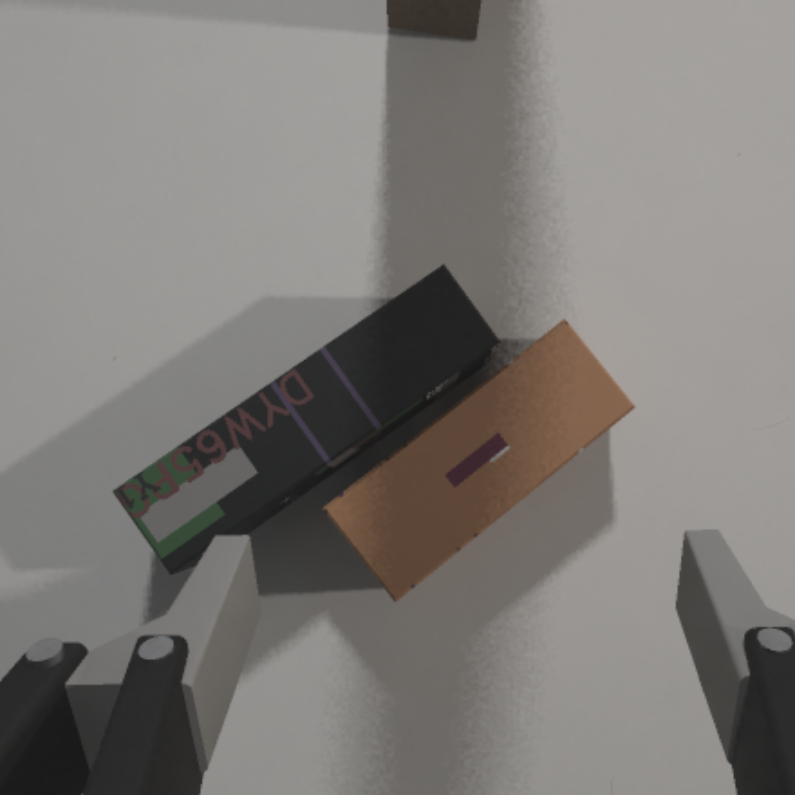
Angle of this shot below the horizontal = 84 deg
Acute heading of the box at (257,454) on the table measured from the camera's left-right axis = 35 deg
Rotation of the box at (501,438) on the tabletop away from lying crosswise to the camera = 38 deg
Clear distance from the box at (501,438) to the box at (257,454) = 0.2 inches
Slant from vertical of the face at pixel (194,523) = 90 deg
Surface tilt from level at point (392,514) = 0 deg
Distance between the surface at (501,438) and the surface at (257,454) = 2.2 inches
